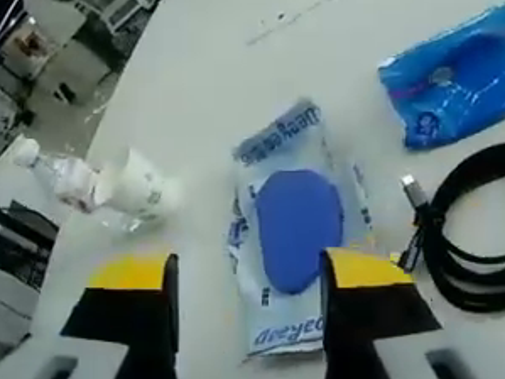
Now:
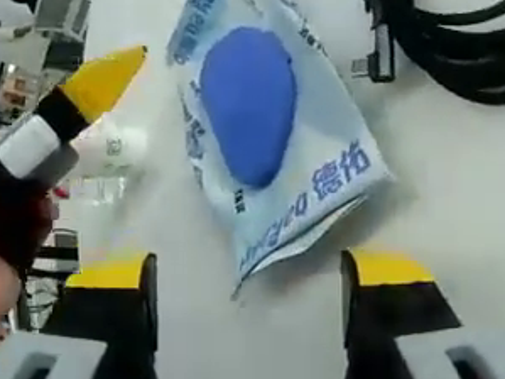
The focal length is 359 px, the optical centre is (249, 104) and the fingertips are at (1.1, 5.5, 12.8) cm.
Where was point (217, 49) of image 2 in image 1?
[284, 175]
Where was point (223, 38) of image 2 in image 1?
[294, 170]
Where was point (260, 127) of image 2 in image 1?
[301, 254]
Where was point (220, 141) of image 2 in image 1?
[263, 247]
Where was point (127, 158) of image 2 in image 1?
[160, 208]
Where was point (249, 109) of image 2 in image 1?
[296, 236]
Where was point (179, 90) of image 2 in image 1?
[235, 184]
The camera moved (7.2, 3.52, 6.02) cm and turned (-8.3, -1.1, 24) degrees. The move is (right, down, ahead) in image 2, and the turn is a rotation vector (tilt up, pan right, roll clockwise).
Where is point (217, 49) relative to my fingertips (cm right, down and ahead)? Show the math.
Same point in image 1: (284, 175)
Lens distortion: small
Corrected for the turn = (284, 175) rotated by (8.3, 1.1, -24) degrees = (305, 102)
Shift in x = 305 − 217 = 88 px
Pixels from centre = 305 − 249 = 56 px
Depth = (focal length × move right − pixels from centre × move ahead) / shift = (359 × 7.2 − 56 × 6.02) / 88 = (2584.8 − 337.12) / 88 = 2247.68 / 88 = 25.5 cm
Right of the camera = (x − centre x) × depth / focal length = (217 − 249) × 25.5 / 359 = -2.3 cm
Down from the camera = (y − centre y) × depth / focal length = (49 − 104) × 25.5 / 359 = -3.9 cm
Offset = (right, down, depth) − fingertips = (-2.3, -3.9, 25.5) − (1.1, 5.5, 12.8) = (-3.4, -9.4, 12.7) cm
Between the fingers? no
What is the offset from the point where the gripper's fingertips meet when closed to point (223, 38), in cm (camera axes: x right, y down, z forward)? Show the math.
Same point in image 1: (294, 170)
Lens distortion: small
Corrected for the turn = (294, 170) rotated by (8.3, 1.1, -24) degrees = (312, 94)
Shift in x = 312 − 223 = 89 px
Pixels from centre = 312 − 249 = 63 px
Depth = (focal length × move right − pixels from centre × move ahead) / shift = (359 × 7.2 − 63 × 6.02) / 89 = (2584.8 − 379.26) / 89 = 2205.54 / 89 = 24.8 cm
Right of the camera = (x − centre x) × depth / focal length = (223 − 249) × 24.8 / 359 = -1.8 cm
Down from the camera = (y − centre y) × depth / focal length = (38 − 104) × 24.8 / 359 = -4.6 cm
Offset = (right, down, depth) − fingertips = (-1.8, -4.6, 24.8) − (1.1, 5.5, 12.8) = (-2.9, -10.1, 12.0) cm
Between the fingers? no
